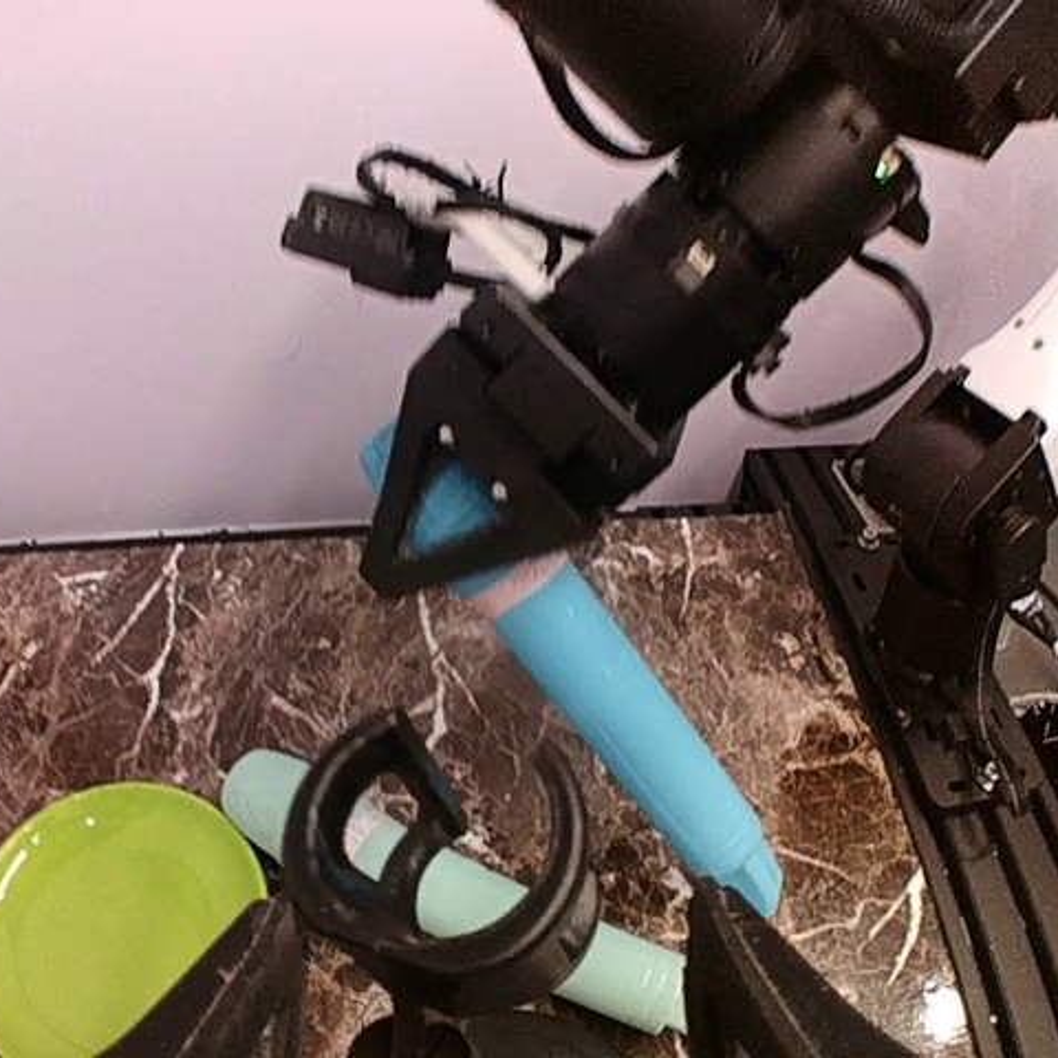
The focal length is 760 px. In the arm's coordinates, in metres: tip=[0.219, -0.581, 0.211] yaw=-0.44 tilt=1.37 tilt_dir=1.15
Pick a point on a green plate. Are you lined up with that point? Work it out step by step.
Green plate: at (102, 902)
Going straight down, the gripper lands at: (495, 933)
Error right in the picture ≈ -0.188 m
Error up in the picture ≈ 0.090 m
Picture right, in the arm's axes = (cos(yaw), sin(yaw)) = (cos(-0.44), sin(-0.44)) = (0.905, -0.426)
Picture up, in the arm's axes = (-sin(yaw), cos(yaw)) = (0.426, 0.905)
Move = error right × picture right + error up × picture up = -0.188 × (0.905, -0.426) + 0.090 × (0.426, 0.905) = (-0.132, 0.162) m
Goal = tip + move = (0.219, -0.581) + (-0.132, 0.162) = (0.087, -0.419) m
Length of the move = √((-0.132)² + 0.162²) = 0.209 m
Lined up (within 0.02 m)? 0.209 ≥ 0.02, so no
